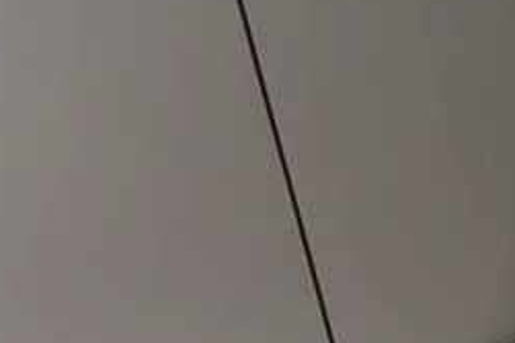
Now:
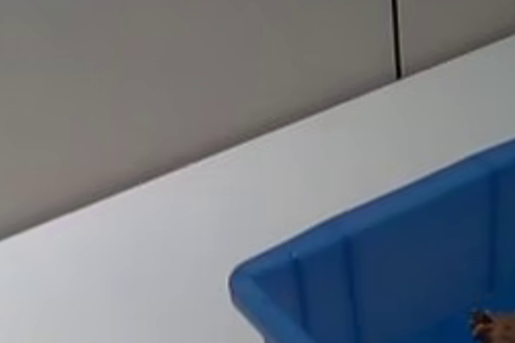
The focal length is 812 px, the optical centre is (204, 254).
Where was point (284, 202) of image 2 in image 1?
out of view
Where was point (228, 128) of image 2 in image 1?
out of view
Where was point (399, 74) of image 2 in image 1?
out of view
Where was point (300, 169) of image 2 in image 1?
out of view
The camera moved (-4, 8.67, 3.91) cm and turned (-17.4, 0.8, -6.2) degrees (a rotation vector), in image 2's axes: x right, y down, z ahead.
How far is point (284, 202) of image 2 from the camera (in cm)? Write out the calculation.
Match in image 1: out of view, so can't triangulate
Depth by eye: about 47.1 cm
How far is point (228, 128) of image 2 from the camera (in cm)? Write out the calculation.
Match in image 1: out of view, so can't triangulate
Depth by eye: about 54.0 cm
